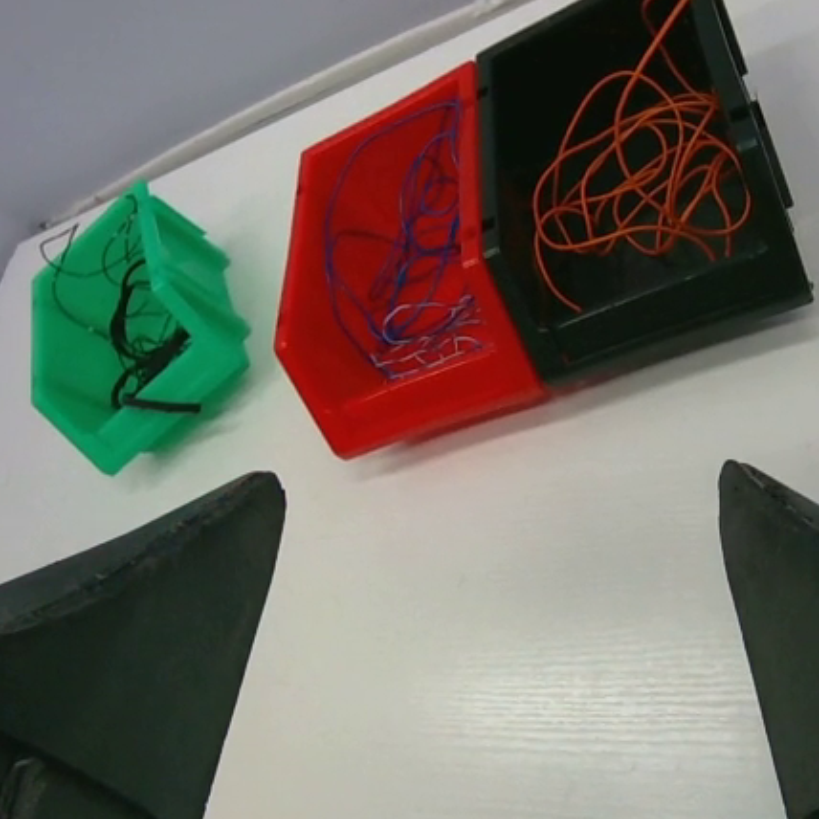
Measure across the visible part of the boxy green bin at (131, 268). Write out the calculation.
Actual size ~ 16.6 cm
Edges: (34, 405), (226, 259)
Size in the image = sqrt((226 - 34)**2 + (405 - 259)**2) = 241 px
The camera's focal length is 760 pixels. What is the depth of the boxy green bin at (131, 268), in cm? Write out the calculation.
Distance from the camera = focal length * actual size / size in the image = 760 * 16.6 / 241 = 52.3 cm
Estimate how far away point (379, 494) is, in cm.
40.1
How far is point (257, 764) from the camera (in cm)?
36.4
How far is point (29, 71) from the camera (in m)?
0.676
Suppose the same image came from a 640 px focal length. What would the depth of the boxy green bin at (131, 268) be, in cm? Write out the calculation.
Distance from the camera = focal length * actual size / size in the image = 640 * 16.6 / 241 = 44.1 cm
